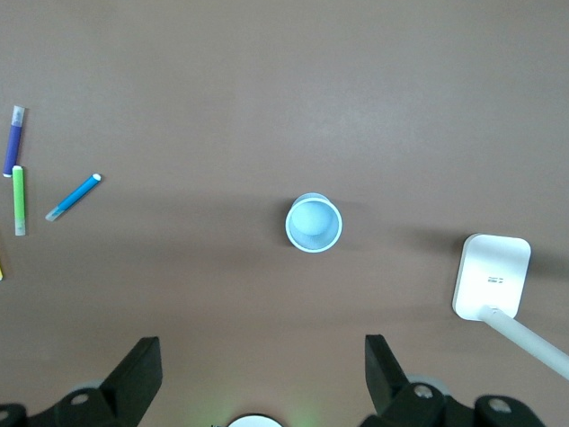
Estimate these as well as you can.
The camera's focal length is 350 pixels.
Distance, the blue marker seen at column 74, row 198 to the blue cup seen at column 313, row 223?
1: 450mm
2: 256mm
1
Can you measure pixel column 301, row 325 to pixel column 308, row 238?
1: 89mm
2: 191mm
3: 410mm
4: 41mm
2
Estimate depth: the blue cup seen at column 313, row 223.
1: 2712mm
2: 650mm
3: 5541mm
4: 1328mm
2
